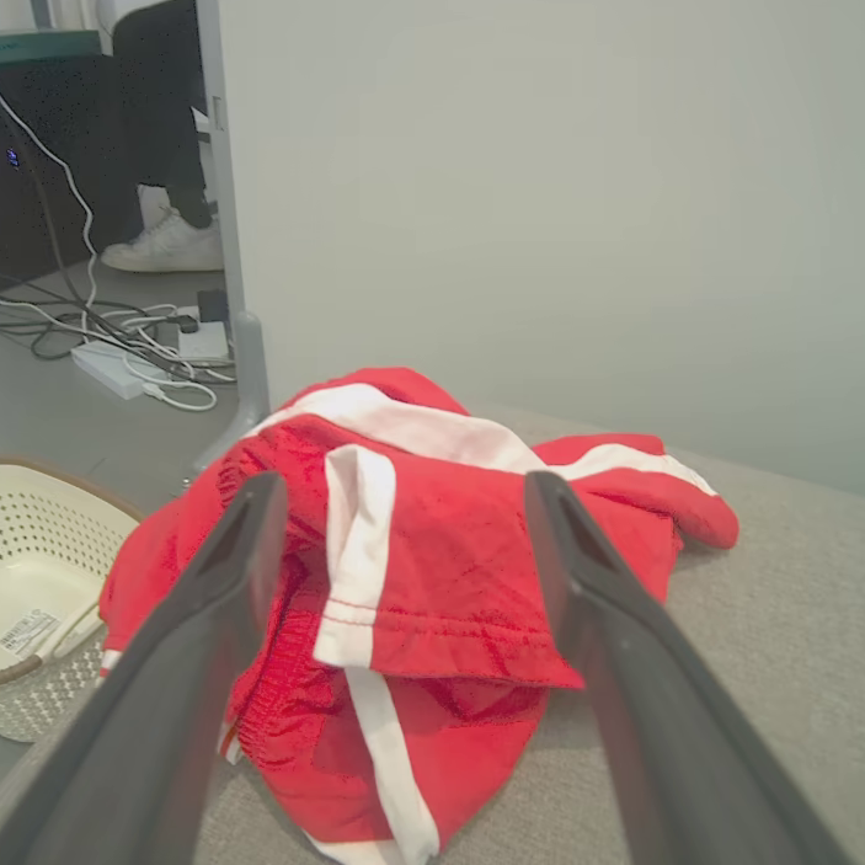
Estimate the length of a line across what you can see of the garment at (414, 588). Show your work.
Physical size ≈ 14.7 cm
Edge pixels: (251, 432), (543, 711)
Size in the image = sqrt((543 - 251)^2 + (711 - 432)^2) = 404 px
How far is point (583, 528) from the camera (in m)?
0.088
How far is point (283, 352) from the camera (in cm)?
84.9
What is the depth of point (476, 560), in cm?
19.2
